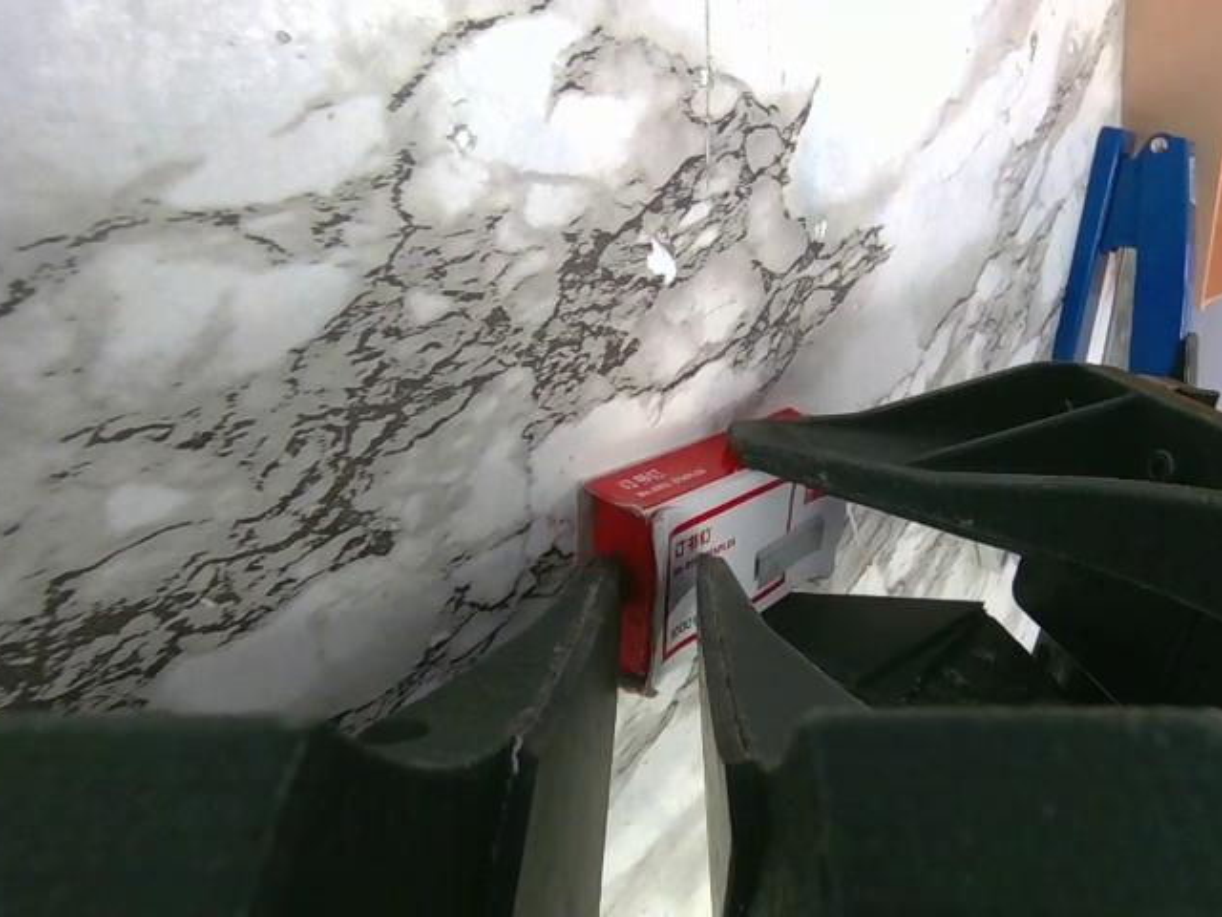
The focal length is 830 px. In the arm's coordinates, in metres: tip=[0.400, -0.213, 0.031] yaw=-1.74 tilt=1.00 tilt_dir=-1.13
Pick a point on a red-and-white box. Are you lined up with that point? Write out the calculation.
Red-and-white box: at (676, 507)
Spot straight below the gripper: (658, 573)
Offset right in the picture ≈ 0.003 m
Offset up in the picture ≈ 0.013 m
Picture right, in the arm's axes = (cos(yaw), sin(yaw)) = (cos(-1.74), sin(-1.74)) = (-0.168, -0.986)
Picture up, in the arm's axes = (-sin(yaw), cos(yaw)) = (0.986, -0.168)
Move = offset right · picture right + offset up · picture up = 0.003 · (-0.168, -0.986) + 0.013 · (0.986, -0.168) = (0.012, -0.005) m
Goal = tip + move = (0.400, -0.213) + (0.012, -0.005) = (0.412, -0.218) m
Distance to move = √(0.012² + (-0.005)²) = 0.013 m
Lined up (within 0.02 m)? 0.013 < 0.02, so yes
